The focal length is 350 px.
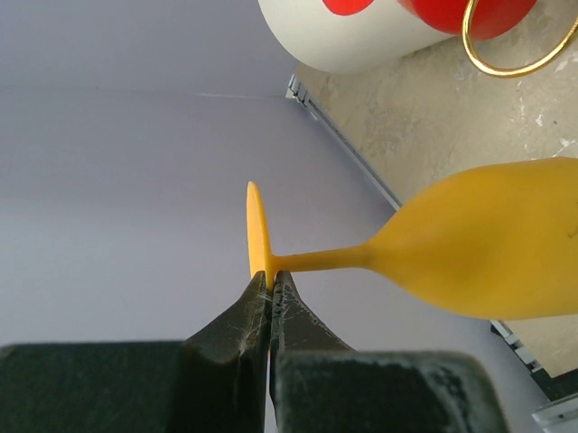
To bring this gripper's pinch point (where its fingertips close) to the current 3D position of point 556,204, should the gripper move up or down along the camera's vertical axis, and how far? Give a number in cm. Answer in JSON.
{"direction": "up", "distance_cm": 3.1}

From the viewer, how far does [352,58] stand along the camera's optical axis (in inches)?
16.21

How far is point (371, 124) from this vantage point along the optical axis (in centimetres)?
61.6

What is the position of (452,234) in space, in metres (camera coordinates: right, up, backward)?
(0.068, -0.007, -0.150)

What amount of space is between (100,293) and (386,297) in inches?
14.63

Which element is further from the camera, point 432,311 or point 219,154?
point 219,154

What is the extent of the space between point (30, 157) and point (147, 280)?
24.9 cm

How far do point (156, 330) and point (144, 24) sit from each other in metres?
0.498

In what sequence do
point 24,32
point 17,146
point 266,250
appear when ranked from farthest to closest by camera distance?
point 24,32, point 17,146, point 266,250

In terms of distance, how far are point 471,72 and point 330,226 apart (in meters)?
0.295

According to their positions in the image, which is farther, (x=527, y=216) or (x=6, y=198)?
(x=6, y=198)

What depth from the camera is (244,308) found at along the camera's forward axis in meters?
0.101

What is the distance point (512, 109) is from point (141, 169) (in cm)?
51.0

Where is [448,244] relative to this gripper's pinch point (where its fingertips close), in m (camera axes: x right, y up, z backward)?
(0.074, 0.014, -0.002)

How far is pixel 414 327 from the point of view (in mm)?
492

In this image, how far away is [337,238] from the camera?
562 millimetres

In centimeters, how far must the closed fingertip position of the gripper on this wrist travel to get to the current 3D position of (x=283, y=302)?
4.3

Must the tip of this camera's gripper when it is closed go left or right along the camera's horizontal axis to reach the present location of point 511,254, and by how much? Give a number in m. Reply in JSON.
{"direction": "right", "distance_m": 0.099}

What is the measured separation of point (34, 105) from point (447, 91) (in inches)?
24.35

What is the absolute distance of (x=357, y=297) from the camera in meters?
0.495

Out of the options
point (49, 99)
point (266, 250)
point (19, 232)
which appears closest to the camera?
point (266, 250)

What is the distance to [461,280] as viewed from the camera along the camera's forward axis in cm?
14.9

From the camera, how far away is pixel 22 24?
50.4 cm

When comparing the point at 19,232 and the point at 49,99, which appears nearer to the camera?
the point at 19,232

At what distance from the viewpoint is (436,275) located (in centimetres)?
15.2

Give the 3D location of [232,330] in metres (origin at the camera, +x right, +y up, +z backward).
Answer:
(-0.015, -0.027, -0.084)

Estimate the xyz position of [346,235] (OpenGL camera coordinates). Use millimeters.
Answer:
(86, -27, -572)
